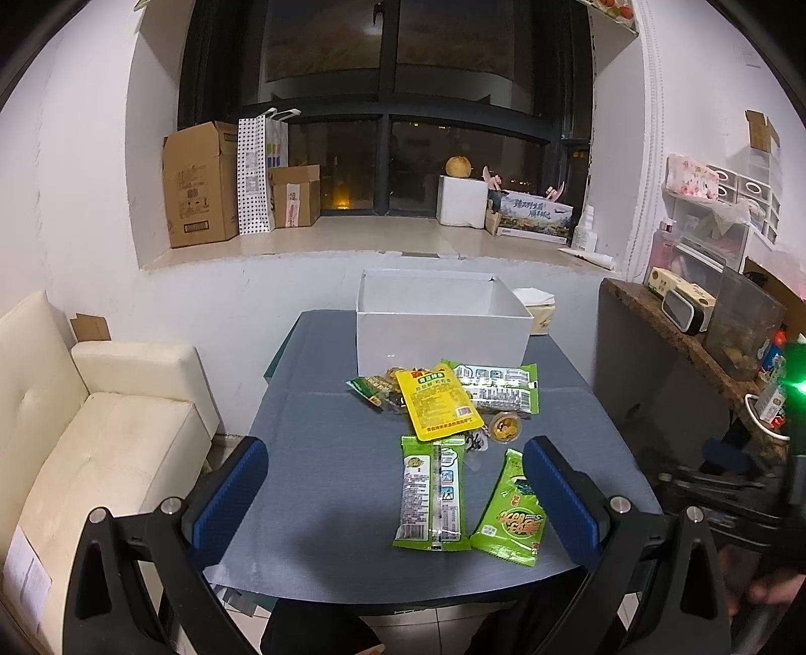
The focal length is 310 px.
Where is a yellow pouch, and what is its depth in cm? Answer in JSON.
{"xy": [437, 401], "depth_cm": 40.1}
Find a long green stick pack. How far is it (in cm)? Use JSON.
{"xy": [432, 492], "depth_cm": 31.6}
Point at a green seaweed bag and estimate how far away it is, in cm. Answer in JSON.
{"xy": [512, 514], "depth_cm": 29.6}
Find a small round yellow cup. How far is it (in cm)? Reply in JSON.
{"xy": [505, 427], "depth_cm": 40.1}
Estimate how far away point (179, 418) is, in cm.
72.2
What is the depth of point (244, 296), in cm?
73.4
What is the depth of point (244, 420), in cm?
97.7
